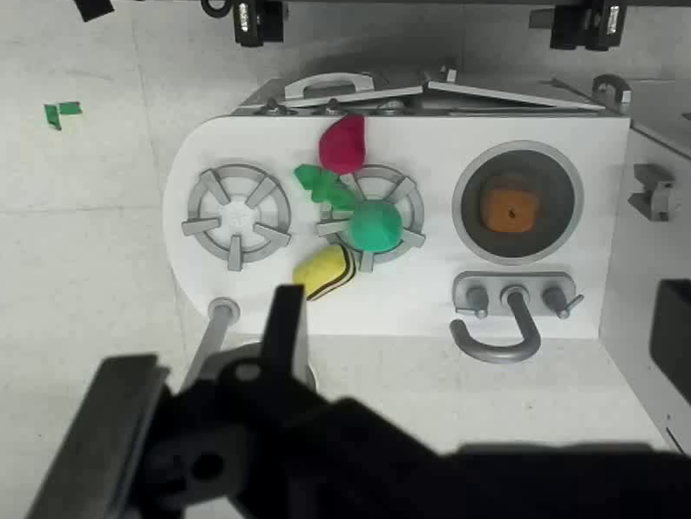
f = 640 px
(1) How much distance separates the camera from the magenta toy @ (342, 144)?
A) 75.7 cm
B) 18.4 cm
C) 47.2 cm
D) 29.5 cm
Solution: A
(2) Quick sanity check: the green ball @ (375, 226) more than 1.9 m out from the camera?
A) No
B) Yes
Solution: A
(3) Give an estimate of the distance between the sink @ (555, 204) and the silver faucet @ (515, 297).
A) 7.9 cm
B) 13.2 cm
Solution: B
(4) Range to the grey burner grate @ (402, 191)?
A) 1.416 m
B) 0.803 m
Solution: B
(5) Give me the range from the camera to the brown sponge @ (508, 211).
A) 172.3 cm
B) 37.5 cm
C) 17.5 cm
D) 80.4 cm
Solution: D
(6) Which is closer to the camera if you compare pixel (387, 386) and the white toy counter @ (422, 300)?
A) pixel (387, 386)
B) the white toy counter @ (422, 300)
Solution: B
